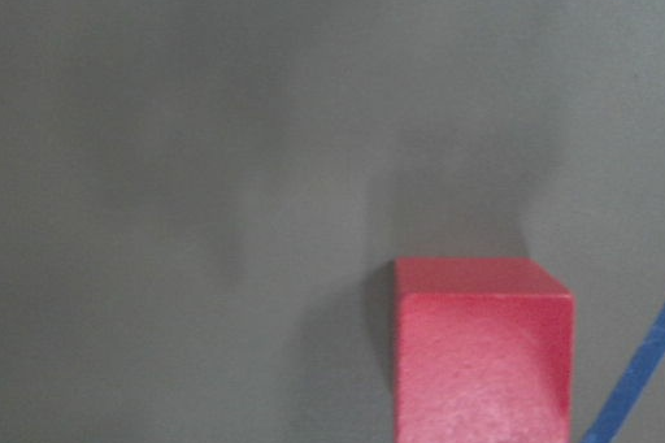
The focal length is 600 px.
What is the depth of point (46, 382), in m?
0.213
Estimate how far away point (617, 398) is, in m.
0.222
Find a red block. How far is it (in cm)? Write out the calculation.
Location: (485, 324)
Edge pixels: (396, 359), (570, 359)
Size in pixels = 570 − 396 = 174 px
True size ≈ 4.9 cm
Distance from the camera = focal length × true size ÷ size in pixels = 600 × 4.9 ÷ 174 = 16.9 cm
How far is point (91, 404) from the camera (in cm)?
21.4
